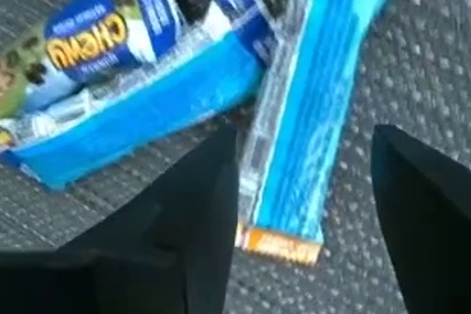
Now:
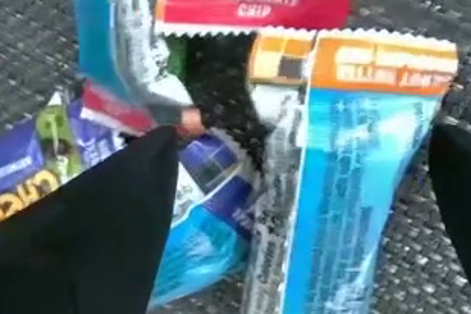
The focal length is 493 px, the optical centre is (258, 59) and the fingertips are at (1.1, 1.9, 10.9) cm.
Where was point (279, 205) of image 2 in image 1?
[294, 18]
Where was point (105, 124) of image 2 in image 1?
out of view
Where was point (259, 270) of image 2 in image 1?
[274, 69]
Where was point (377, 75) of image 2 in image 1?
out of view
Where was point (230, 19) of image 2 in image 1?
out of view
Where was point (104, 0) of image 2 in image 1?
out of view
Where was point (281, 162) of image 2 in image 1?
out of view
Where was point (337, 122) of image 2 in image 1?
out of view
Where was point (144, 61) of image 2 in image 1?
out of view
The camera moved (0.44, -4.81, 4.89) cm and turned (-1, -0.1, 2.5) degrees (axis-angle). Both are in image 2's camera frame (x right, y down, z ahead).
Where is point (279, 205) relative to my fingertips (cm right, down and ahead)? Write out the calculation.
Match in image 1: (294, 18)
Lens distortion: small
Without the rotation = (294, 18) rotated by (1, 0.1, -2.5) degrees = (293, 8)
Parallax in y = 8 - 205 = -197 px
Pixels from centre = 8 - 59 = -51 px
Depth = (focal length * move down - pixels from centre * move ahead) / parallax = (493 * (-4.81) - (-51) * 4.89) / (-197) = (-2371.33 - (-249.39)) / (-197) = -2121.94 / (-197) = 10.8 cm
Right of the camera = (x - centre x) * depth / focal length = (279 - 258) * 10.8 / 493 = 0.5 cm
Down from the camera = (y - centre y) * depth / focal length = (205 - 59) * 10.8 / 493 = 3.2 cm
From the fingertips = (right, down, depth) - fingertips = (0.5, 3.2, 10.8) - (1.1, 1.9, 10.9) = (-0.6, 1.3, -0.1) cm
Between the fingers? maybe
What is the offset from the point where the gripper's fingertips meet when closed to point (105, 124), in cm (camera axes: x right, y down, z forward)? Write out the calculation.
Match in image 1: out of view, so can't triangulate
Depth: about 13.2 cm
Right of the camera = (x - centre x) * depth / focal length = (105 - 258) * 13.2 / 493 = -4.1 cm
Down from the camera = (y - centre y) * depth / focal length = (124 - 59) * 13.2 / 493 = 1.7 cm
From the fingertips = (right, down, depth) - fingertips = (-4.1, 1.7, 13.2) - (1.1, 1.9, 10.9) = (-5.2, -0.2, 2.3) cm
Between the fingers? no
